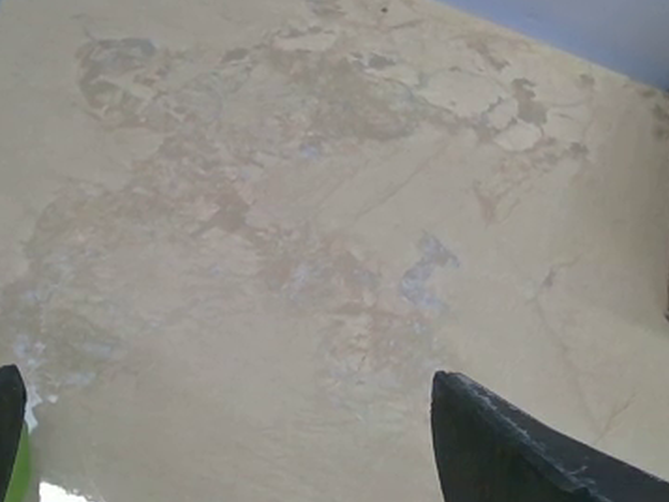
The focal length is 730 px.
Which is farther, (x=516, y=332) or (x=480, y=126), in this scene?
(x=480, y=126)

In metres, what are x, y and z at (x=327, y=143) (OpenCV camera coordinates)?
(-0.006, -0.076, 0.522)

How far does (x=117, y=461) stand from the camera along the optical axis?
0.38m

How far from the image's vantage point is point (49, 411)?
0.38 m

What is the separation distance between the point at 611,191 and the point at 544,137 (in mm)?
65

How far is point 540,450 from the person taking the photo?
0.335ft

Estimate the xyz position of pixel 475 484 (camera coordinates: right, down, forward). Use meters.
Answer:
(0.023, 0.038, 0.122)

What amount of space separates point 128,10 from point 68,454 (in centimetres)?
32.9

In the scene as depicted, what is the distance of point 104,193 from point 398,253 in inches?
7.68

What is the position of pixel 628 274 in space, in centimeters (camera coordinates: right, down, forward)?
(20.7, 1.7, 53.8)

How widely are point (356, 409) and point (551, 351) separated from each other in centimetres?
14.3

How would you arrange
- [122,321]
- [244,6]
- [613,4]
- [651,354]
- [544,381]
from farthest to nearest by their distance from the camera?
[613,4] → [244,6] → [651,354] → [544,381] → [122,321]

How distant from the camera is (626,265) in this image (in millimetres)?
542

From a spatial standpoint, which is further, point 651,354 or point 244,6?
point 244,6

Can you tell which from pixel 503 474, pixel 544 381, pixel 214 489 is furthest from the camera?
pixel 544 381

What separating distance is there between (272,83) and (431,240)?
0.535 feet

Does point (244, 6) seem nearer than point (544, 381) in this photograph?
No

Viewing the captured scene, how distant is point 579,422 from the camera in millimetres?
467

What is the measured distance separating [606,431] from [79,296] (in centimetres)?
33.3

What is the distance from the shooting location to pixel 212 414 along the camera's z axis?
1.321 ft

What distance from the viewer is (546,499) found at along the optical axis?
0.09 m

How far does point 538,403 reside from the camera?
1.526ft

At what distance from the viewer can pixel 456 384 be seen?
0.14 metres
